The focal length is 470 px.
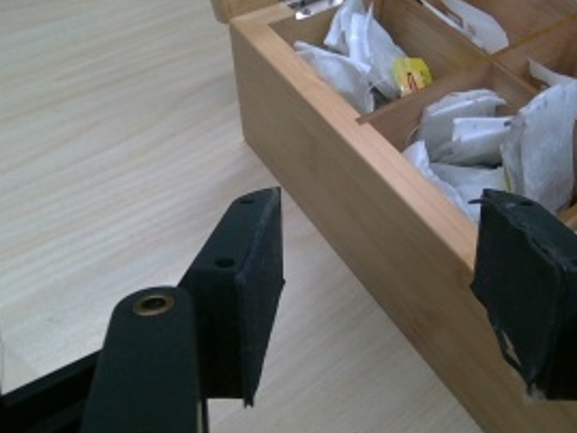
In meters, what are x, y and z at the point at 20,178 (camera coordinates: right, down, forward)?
(-0.135, -0.019, 0.252)

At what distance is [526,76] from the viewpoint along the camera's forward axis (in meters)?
0.203

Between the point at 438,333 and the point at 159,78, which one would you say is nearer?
the point at 438,333

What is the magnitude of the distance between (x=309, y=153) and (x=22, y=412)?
5.69 inches

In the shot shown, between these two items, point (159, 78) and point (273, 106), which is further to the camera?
point (159, 78)

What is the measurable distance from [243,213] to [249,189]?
5.84 inches

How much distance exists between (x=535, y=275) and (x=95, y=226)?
20.7 centimetres

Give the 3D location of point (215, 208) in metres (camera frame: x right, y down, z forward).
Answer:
(-0.035, -0.004, 0.237)

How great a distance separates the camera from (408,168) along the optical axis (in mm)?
152

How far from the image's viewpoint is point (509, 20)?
24.1cm

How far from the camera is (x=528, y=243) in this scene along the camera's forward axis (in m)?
0.078

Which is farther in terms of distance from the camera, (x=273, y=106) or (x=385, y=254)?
(x=273, y=106)

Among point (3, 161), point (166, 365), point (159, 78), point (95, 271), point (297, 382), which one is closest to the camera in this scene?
point (166, 365)

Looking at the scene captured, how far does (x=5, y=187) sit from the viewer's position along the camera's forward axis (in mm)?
250

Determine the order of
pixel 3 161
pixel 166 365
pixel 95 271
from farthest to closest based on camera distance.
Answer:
pixel 3 161 → pixel 95 271 → pixel 166 365

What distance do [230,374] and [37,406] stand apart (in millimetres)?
27

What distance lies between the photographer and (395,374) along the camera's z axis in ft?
0.616

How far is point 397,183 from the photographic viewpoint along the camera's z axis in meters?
0.150

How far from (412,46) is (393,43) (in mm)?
15

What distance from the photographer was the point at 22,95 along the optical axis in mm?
289

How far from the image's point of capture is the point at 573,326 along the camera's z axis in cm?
7.0

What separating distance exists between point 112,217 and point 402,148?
14.3 centimetres

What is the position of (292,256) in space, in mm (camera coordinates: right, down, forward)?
(3, 19, 221)
